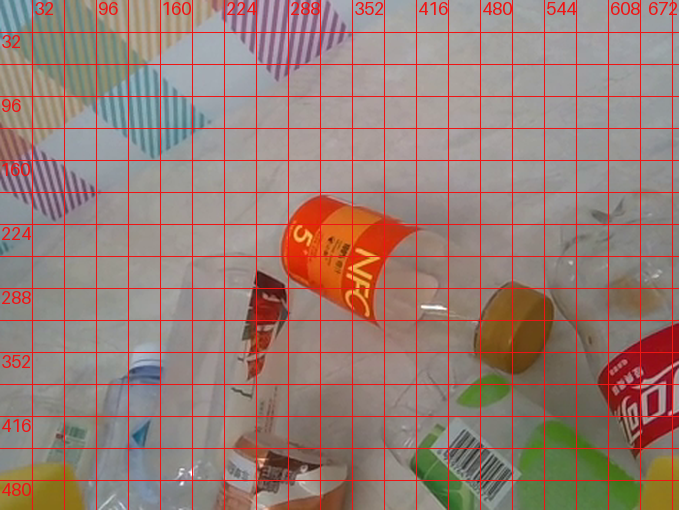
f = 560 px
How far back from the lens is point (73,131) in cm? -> About 59.8 centimeters
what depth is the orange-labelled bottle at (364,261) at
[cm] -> About 28.6 centimeters
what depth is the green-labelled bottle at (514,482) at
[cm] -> About 19.5 centimeters
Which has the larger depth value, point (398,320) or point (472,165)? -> Point (472,165)
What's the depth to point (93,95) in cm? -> About 56.4 centimeters
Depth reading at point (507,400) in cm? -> About 21.6 centimeters
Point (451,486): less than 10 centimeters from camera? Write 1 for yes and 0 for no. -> 0
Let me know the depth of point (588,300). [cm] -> About 21.9 centimeters
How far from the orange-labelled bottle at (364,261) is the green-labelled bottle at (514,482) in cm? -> About 12.9 centimeters
